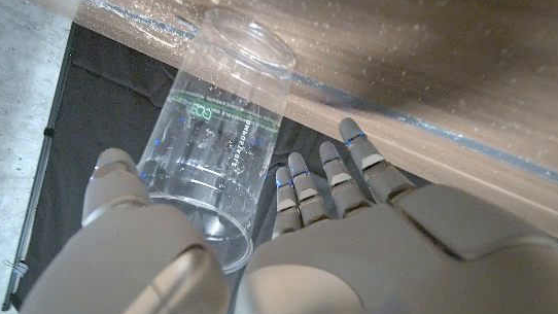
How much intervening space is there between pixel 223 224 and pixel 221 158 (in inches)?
1.35

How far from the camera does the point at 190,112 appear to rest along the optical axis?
116 millimetres

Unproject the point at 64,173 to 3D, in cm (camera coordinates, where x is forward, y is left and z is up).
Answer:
(71.4, 66.6, -4.8)

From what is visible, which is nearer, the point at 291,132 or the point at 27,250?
the point at 291,132

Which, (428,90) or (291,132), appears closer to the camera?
(428,90)

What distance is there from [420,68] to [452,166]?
0.526ft

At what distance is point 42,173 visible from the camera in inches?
29.80

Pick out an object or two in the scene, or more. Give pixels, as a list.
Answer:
- empty clear cup (215, 139)

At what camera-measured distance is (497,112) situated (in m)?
0.095

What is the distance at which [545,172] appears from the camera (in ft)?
0.422

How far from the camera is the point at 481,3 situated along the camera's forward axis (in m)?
0.056

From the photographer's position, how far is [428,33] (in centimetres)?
7.2

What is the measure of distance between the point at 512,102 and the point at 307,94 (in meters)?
0.141

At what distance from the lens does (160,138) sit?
11.8cm

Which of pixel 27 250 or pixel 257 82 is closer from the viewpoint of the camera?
pixel 257 82

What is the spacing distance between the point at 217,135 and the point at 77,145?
0.819 m

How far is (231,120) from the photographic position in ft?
0.387

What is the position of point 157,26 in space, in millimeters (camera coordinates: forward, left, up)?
(230, 120, 118)
